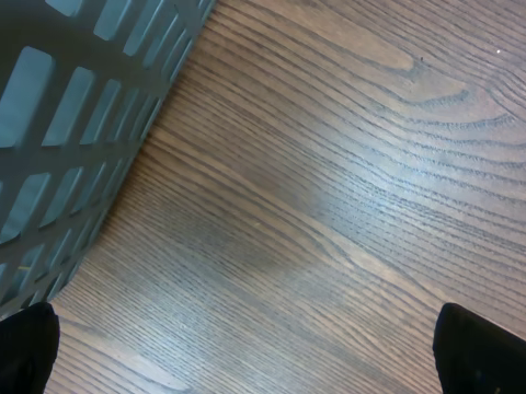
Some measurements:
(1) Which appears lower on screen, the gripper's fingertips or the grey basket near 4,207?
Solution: In the image, the gripper's fingertips appear lower than the grey basket near 4,207.
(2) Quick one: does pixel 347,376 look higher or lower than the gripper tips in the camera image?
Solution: In the camera image, pixel 347,376 appears lower than the gripper tips.
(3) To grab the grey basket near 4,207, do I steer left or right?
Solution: My answer: left.
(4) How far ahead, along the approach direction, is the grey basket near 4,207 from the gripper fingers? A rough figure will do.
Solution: Roughly 3 cm.
